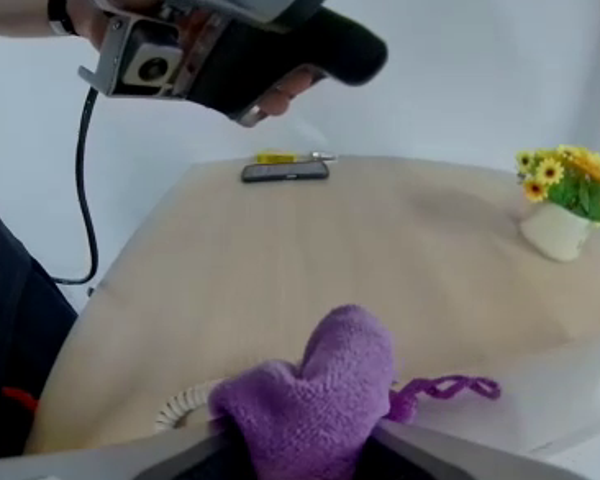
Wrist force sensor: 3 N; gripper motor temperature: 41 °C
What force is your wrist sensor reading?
3 N
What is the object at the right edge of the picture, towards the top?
It is a white pot of yellow and orange flowers.
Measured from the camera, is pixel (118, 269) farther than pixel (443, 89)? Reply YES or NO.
NO
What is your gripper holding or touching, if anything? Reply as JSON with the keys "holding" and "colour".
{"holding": "cloth", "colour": "purple"}
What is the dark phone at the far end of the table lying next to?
A yellow-handled object
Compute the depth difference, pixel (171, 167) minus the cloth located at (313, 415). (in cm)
Pixel (171, 167) sits 57 cm further back.
